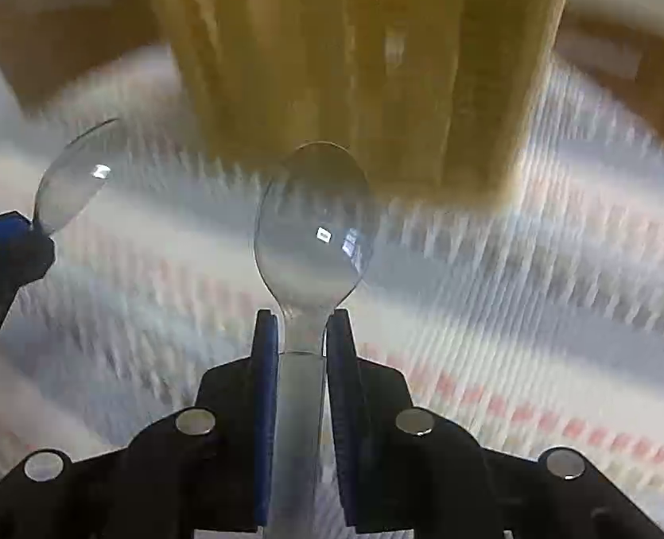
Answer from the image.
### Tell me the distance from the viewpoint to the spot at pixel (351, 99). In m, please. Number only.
0.214

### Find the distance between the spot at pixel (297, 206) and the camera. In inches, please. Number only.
5.4

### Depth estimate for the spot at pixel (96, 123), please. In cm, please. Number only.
31.9

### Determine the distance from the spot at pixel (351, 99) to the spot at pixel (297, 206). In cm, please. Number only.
9.8

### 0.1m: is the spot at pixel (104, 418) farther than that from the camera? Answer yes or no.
yes

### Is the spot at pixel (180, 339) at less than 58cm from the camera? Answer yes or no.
yes

